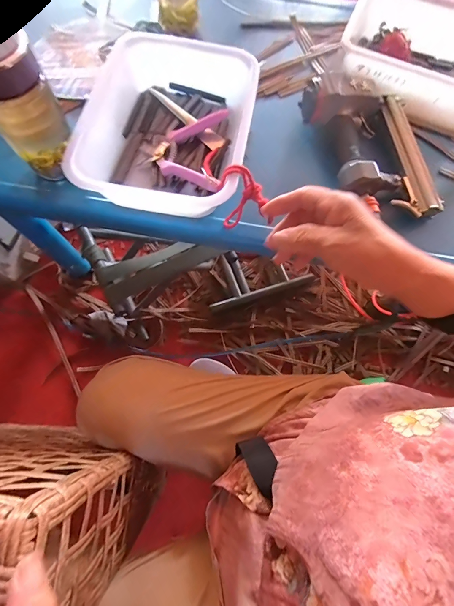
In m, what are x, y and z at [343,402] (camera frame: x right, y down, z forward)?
(0.133, 0.114, 0.342)

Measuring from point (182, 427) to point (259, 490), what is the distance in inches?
5.10

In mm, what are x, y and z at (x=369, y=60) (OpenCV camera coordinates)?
(213, -361, 445)

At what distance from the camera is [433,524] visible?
0.156m

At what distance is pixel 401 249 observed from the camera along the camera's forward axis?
0.821 feet

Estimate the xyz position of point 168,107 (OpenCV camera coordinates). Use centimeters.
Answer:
(-8.9, -30.1, 46.1)

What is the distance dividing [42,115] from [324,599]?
0.513 m

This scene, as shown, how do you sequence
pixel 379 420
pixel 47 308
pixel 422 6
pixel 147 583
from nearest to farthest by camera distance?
1. pixel 379 420
2. pixel 147 583
3. pixel 422 6
4. pixel 47 308

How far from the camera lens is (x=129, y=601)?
1.050 ft

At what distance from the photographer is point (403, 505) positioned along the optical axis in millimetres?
174

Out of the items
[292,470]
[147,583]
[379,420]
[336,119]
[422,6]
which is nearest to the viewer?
[379,420]

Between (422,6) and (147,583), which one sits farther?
(422,6)

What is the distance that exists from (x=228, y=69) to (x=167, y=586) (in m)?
0.685

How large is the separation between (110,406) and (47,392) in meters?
0.521

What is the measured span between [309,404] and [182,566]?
253 mm

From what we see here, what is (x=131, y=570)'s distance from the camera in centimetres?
35.1

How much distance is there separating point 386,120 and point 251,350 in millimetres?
585

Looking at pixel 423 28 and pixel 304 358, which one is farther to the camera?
pixel 304 358

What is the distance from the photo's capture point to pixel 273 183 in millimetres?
531

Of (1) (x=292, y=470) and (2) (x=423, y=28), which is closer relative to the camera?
(1) (x=292, y=470)

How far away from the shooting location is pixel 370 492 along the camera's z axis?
0.191 m

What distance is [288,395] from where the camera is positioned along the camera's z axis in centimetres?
41.3

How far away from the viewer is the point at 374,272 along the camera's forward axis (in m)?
0.256
